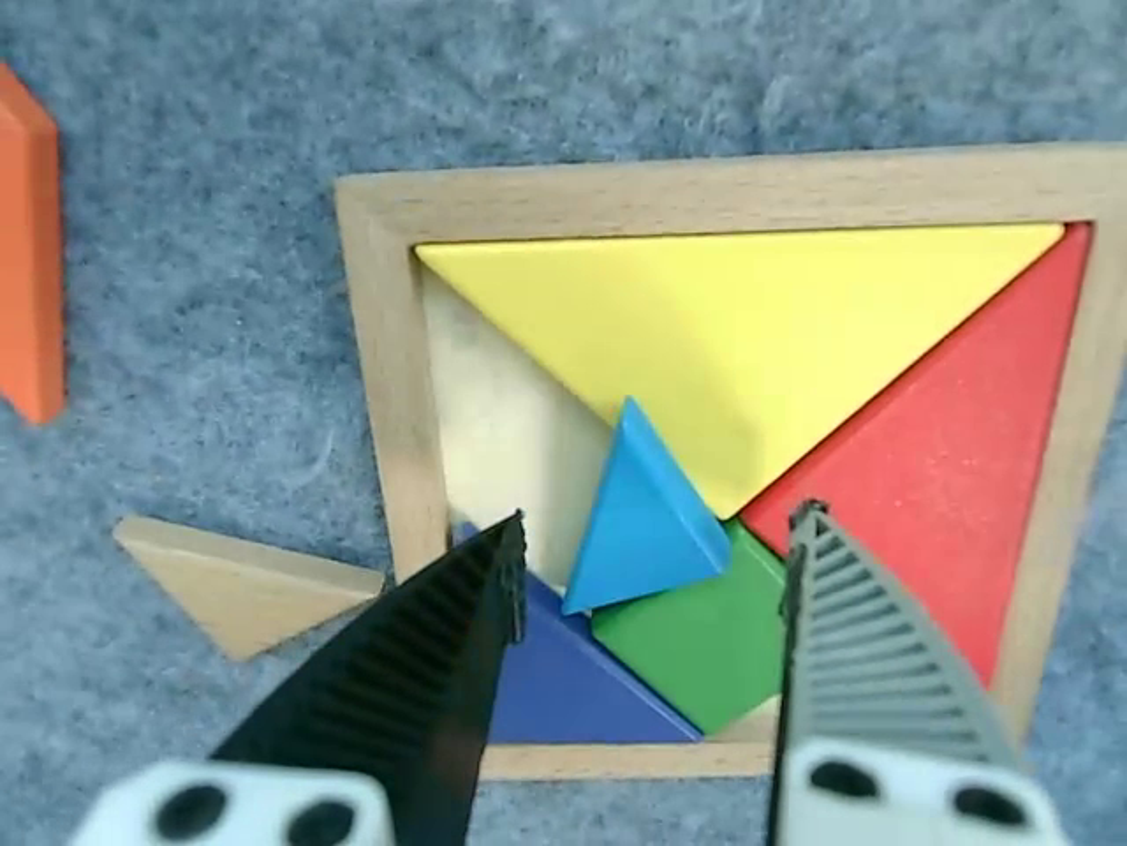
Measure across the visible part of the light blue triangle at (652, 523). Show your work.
Physical size ≈ 2.5 cm
Opposite edges: (593, 505), (729, 547)
Size in pixels = √((729 − 593)² + (547 − 505)²) = 142 px
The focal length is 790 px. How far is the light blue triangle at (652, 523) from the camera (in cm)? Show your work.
Distance = focal length × physical size ÷ size in pixels = 790 × 2.5 ÷ 142 = 13.9 cm
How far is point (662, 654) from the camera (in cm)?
14.8
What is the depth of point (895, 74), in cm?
11.7
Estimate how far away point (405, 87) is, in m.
0.119
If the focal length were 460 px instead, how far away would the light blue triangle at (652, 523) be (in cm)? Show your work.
Distance = focal length × physical size ÷ size in pixels = 460 × 2.5 ÷ 142 = 8.1 cm
